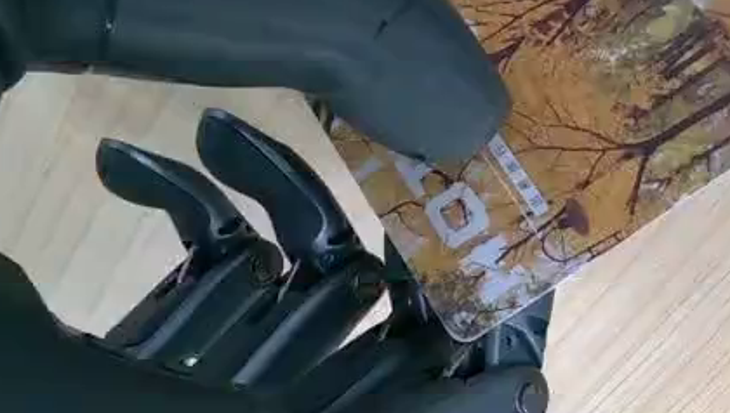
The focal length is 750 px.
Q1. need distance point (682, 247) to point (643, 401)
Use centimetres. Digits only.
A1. 5.3

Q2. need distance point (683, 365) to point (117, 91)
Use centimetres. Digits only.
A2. 16.8

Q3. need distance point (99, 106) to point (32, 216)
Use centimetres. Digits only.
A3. 3.7

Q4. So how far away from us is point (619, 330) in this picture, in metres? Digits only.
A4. 0.203

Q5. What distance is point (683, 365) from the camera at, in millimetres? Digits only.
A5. 207

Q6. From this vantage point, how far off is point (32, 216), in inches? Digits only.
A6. 8.2

